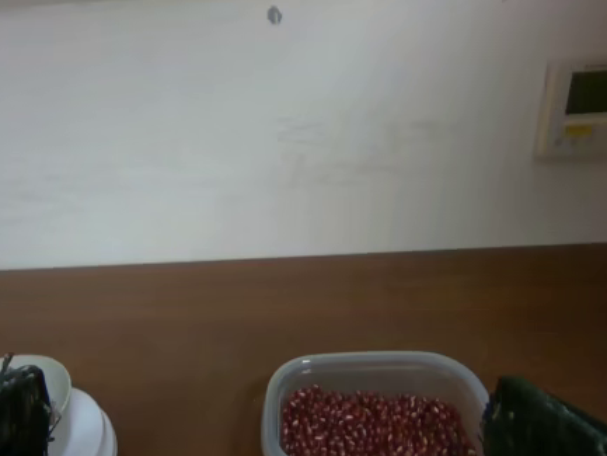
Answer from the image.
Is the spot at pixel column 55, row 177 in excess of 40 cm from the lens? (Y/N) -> Y
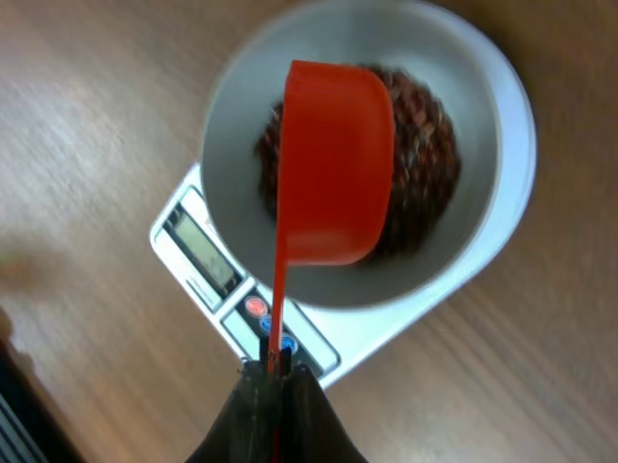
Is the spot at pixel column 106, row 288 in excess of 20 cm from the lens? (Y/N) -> Y
